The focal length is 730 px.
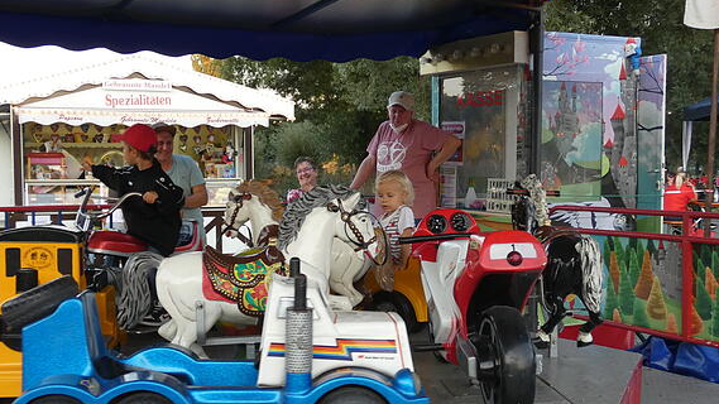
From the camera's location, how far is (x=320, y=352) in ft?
9.67

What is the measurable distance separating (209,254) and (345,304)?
78cm

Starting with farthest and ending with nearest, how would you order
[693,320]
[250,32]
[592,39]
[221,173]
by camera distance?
[221,173], [592,39], [250,32], [693,320]

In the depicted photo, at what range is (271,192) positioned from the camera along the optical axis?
5.32 metres

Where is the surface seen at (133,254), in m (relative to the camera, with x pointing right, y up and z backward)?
(-1.28, -0.30, -4.08)

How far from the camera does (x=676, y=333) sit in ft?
18.8

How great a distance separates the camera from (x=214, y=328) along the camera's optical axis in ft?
14.6

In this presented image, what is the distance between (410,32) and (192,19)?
6.78ft

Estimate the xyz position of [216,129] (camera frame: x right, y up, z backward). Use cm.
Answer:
(-267, 136, -1360)

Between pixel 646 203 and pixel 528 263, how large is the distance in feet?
26.6

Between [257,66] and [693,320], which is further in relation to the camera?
[257,66]

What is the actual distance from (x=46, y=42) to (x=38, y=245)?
9.45ft

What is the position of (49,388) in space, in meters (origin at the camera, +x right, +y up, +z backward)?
(-1.15, -0.69, -2.64)

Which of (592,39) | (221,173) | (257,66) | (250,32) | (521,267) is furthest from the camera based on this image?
(257,66)

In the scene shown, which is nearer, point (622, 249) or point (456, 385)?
point (456, 385)

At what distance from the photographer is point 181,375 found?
3.00m

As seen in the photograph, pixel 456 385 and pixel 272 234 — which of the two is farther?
pixel 272 234

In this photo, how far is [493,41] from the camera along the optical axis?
6206 mm

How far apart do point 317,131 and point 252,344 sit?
1848 cm

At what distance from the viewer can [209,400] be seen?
110 inches

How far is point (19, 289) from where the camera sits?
11.2 feet

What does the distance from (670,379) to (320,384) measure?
3.64 m

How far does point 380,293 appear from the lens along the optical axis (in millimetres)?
4901
